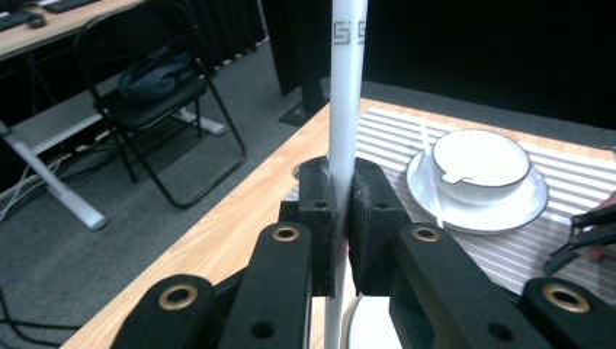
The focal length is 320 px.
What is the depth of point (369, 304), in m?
0.330
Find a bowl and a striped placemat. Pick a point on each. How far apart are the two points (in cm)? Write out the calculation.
Bowl: at (481, 163), depth ≈ 42.7 cm
Striped placemat: at (510, 253), depth ≈ 38.1 cm
Offset in the image plane ≈ 11.2 cm
Depth offset = 42.7 - 38.1 = 4.6 cm
Distance = sqrt(offset in the image plane^2 + depth offset^2) = sqrt(11.2^2 + 4.6^2) = 12.1 cm
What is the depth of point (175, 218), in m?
1.345
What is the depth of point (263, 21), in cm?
258.2
